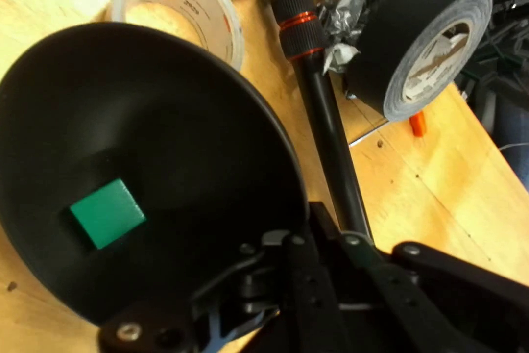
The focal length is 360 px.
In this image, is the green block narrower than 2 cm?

no

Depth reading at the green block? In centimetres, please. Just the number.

21

